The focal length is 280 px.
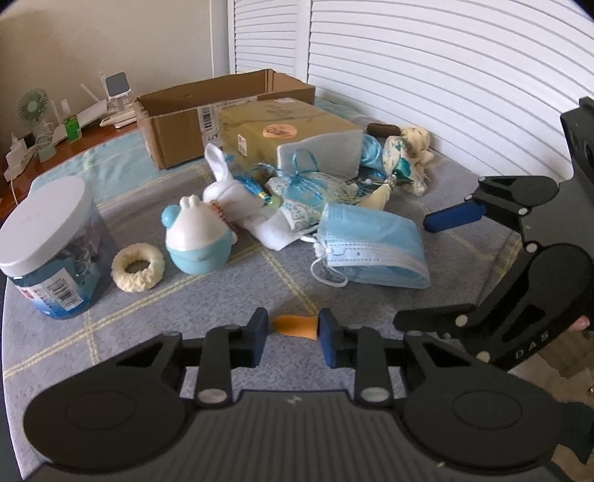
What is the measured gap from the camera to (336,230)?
6.81 inches

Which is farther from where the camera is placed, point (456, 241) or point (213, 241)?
point (456, 241)

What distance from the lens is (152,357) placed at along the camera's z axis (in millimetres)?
78

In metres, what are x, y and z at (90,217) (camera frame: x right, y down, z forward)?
(-0.145, -0.022, 0.157)

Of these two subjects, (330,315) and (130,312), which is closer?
(330,315)

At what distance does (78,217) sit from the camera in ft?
0.459

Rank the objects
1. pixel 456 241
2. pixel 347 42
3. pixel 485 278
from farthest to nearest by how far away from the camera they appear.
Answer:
pixel 347 42 > pixel 456 241 > pixel 485 278

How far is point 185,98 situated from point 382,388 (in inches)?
17.00

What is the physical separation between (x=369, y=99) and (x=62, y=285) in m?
0.503

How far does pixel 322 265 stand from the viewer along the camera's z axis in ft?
0.648

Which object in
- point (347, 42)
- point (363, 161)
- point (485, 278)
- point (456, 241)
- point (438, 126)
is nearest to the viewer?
point (485, 278)

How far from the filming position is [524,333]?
3.41 inches

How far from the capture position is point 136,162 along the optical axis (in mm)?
309

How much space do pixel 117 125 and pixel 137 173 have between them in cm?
44.9

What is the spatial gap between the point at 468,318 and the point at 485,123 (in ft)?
1.024

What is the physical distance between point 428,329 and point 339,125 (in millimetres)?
190

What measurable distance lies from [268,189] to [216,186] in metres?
0.040

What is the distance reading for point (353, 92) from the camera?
1.467 ft

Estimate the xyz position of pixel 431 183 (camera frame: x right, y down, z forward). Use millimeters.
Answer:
(155, -74, 277)

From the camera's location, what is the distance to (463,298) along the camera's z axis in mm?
176

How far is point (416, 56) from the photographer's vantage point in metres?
0.309

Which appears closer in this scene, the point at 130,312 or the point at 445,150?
the point at 130,312

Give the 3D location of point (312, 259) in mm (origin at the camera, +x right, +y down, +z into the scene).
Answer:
(14, 8, 202)
